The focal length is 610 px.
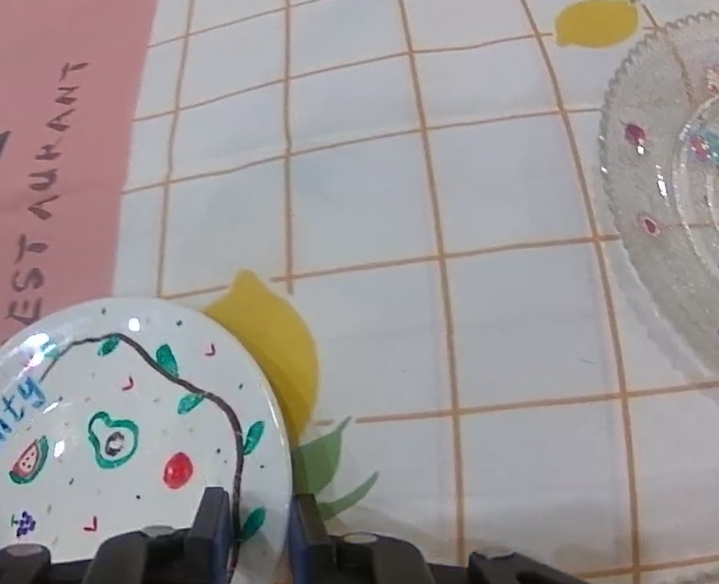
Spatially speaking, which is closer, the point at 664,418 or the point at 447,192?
the point at 664,418

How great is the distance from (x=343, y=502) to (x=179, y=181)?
138 mm

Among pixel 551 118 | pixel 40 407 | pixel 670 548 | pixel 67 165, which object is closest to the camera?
pixel 670 548

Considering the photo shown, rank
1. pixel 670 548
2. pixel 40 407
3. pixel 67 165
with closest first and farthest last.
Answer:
1. pixel 670 548
2. pixel 40 407
3. pixel 67 165

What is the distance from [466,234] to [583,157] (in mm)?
50

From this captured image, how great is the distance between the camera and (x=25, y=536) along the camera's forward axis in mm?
164

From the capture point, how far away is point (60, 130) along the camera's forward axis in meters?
0.266

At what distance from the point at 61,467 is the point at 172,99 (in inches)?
6.39

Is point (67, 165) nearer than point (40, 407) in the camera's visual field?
No

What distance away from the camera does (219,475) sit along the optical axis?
0.525ft

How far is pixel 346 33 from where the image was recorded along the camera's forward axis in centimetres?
24.2

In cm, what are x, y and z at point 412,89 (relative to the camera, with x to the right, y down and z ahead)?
(2.1, -7.6, 22.3)

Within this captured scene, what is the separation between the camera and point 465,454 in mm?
170

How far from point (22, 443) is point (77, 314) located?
0.047m

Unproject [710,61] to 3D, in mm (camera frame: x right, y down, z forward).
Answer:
(136, -89, 196)

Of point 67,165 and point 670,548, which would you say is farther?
point 67,165

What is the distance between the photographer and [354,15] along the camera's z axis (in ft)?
0.806

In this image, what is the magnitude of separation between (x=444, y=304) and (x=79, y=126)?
0.191 metres

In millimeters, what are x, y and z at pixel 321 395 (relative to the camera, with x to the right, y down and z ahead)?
(-11, 31, 186)

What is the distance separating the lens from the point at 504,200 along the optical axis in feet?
0.646

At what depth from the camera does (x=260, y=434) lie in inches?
6.43

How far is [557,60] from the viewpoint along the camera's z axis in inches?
8.40

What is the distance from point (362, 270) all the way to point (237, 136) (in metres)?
0.080
